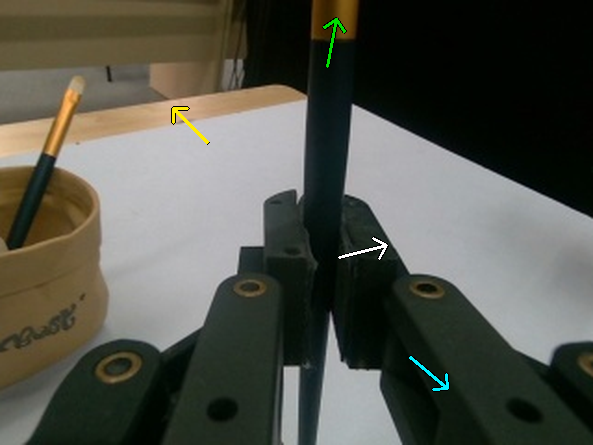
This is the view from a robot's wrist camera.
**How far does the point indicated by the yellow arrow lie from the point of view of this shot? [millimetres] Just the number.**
510

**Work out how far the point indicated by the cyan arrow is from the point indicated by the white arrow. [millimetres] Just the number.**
35

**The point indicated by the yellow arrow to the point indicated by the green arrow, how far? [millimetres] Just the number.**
478

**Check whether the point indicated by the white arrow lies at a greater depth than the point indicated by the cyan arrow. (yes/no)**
yes

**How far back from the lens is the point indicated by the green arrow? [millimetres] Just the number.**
75

